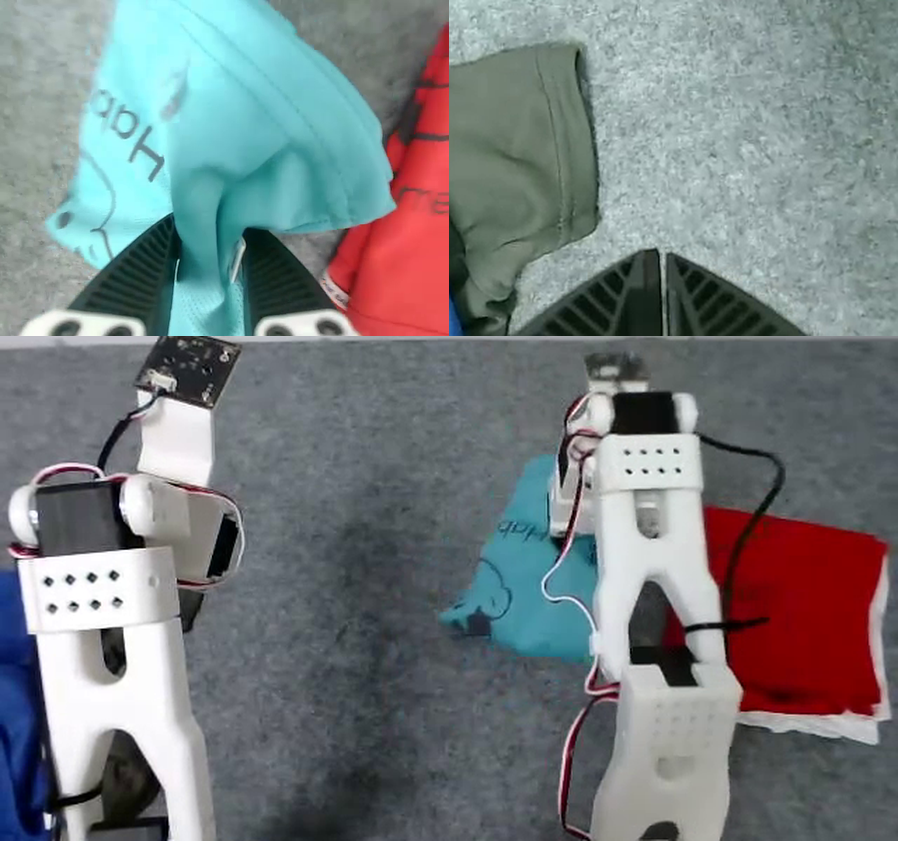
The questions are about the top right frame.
Operator: In this picture, how far from the camera is the green shirt located at (x=489, y=159)? [m] Return JSON.
Robot: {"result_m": 0.273}
Operator: how far the green shirt located at (x=489, y=159) from the surface at (x=758, y=182)
[m] Return JSON.
Robot: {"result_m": 0.115}
Operator: What depth does the camera see the surface at (x=822, y=230) at? [m] Return JSON.
Robot: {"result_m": 0.263}
Operator: How much distance separates the camera from the surface at (x=621, y=93)? [m] Return JSON.
Robot: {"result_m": 0.267}
Operator: Estimate how far from the lens the surface at (x=733, y=5) is. [m] Return JSON.
Robot: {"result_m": 0.256}
